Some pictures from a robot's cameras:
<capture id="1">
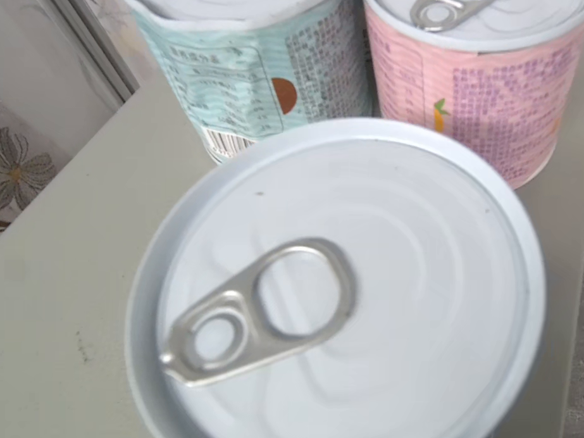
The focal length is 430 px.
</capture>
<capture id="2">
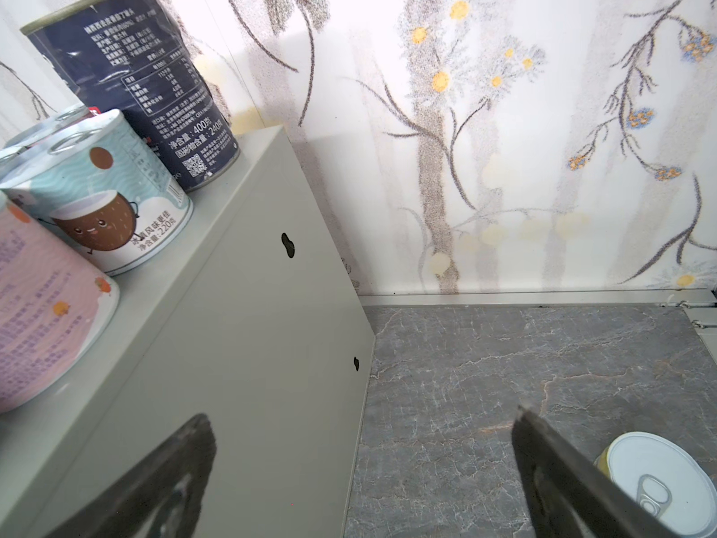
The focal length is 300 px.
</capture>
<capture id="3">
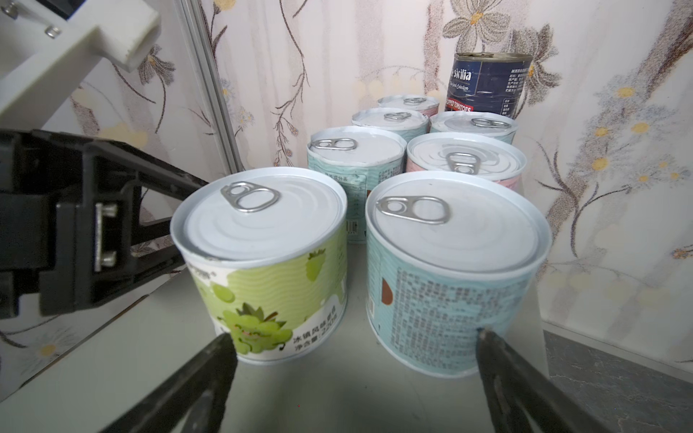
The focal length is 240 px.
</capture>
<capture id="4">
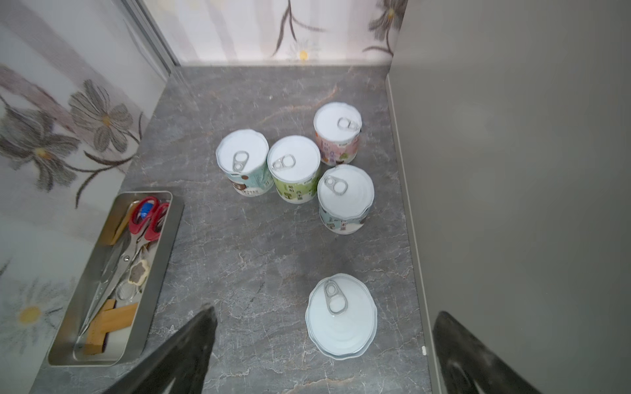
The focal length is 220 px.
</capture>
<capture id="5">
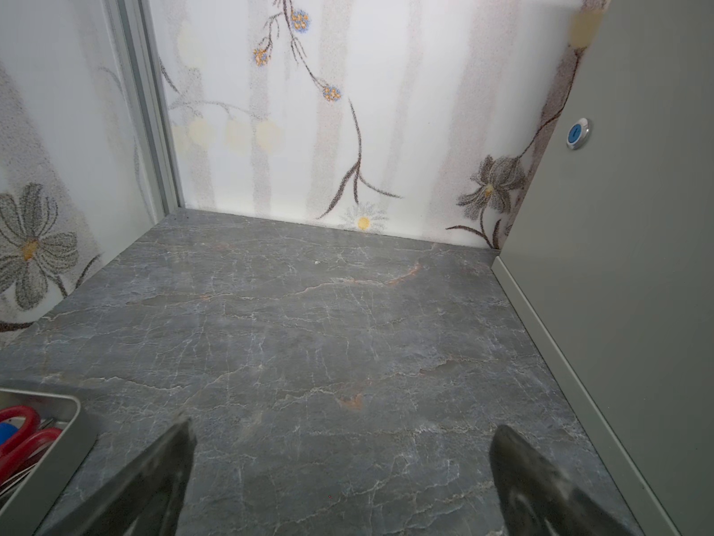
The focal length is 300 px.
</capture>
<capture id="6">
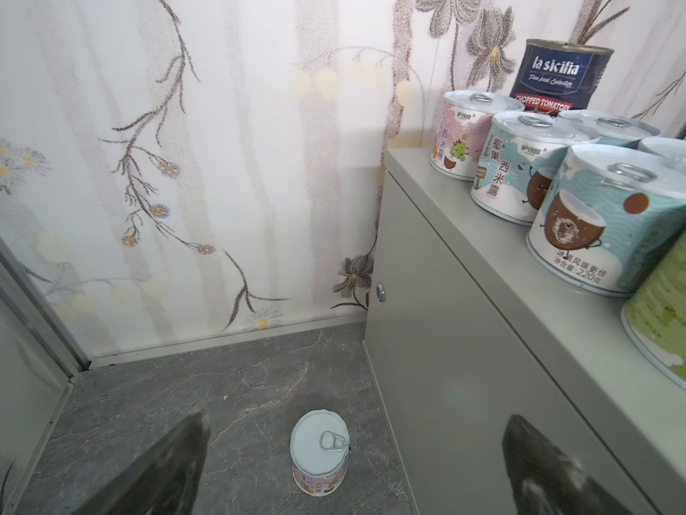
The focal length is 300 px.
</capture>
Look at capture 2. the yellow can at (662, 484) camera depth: 27.3 cm
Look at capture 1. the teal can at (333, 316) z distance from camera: 7.7 cm
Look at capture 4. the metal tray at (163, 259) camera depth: 30.1 cm
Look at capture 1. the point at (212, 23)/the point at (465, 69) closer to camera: the point at (465, 69)
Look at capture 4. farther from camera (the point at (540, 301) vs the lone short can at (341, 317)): the lone short can at (341, 317)
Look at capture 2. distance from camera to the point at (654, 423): 34.4 cm
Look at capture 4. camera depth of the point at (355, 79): 47.0 cm
